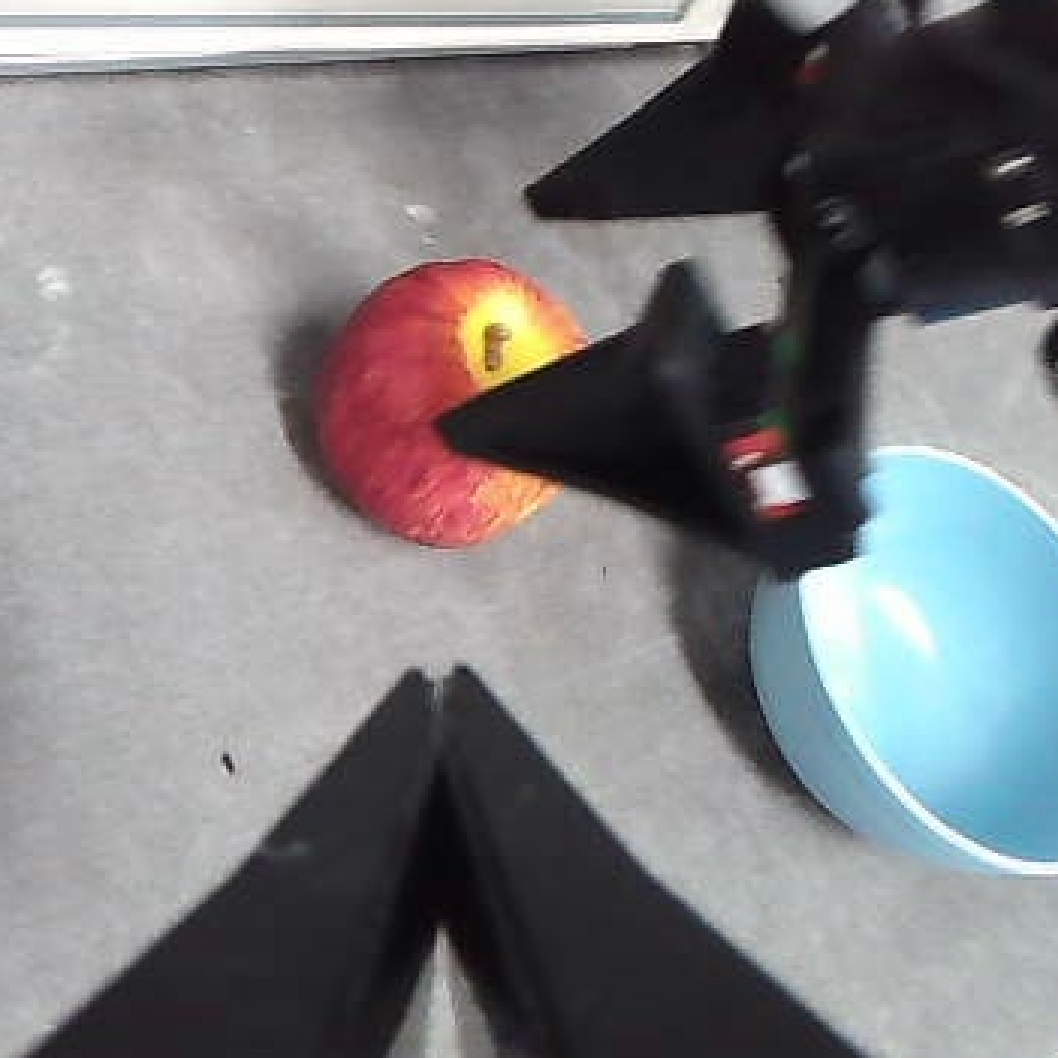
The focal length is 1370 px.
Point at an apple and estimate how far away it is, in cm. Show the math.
Location: (441, 330)
Endpoints: (417, 541), (469, 260)
Size in pixels = sqrt((469 - 417)**2 + (541 - 260)**2) = 286 px
Actual size ~ 7.6 cm
Distance = focal length * actual size / size in pixels = 1370 * 7.6 / 286 = 36.4 cm
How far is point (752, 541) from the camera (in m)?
0.292
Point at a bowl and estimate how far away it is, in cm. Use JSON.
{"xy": [950, 688], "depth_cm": 42.6}
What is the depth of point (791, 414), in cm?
27.9
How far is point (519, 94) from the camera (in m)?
0.494
